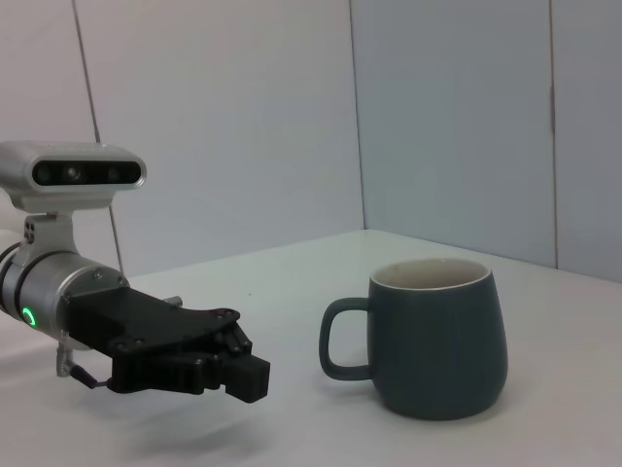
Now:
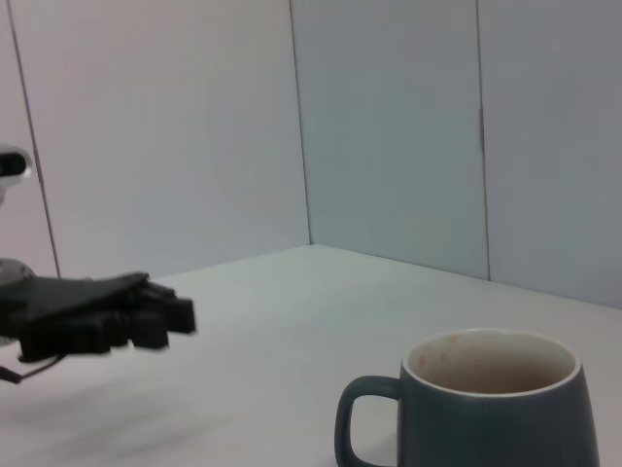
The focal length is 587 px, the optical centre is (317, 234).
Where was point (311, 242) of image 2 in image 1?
[365, 227]
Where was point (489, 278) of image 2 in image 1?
[556, 266]
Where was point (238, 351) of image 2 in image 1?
[295, 335]
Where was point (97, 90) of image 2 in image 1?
[156, 73]
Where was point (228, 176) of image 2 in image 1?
[283, 159]
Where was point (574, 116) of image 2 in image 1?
out of view
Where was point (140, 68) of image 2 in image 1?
[197, 50]
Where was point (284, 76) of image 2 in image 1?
[340, 57]
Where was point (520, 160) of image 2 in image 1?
[594, 141]
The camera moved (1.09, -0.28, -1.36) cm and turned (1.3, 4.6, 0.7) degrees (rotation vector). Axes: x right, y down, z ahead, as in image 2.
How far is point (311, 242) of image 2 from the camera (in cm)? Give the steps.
In image 1: (365, 227)
Lens distortion: small
Without the rotation = (365, 227) rotated by (-1.3, -4.6, -0.7) degrees = (318, 240)
Disparity in x = 318 − 311 = 7 px, too small to triangulate
Estimated depth ≈ 102.1 cm
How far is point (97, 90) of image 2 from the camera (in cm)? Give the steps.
In image 1: (156, 73)
Lens distortion: small
Without the rotation = (156, 73) rotated by (-1.3, -4.6, -0.7) degrees = (103, 86)
Disparity in x = 103 − 97 = 6 px, too small to triangulate
Estimated depth ≈ 80.6 cm
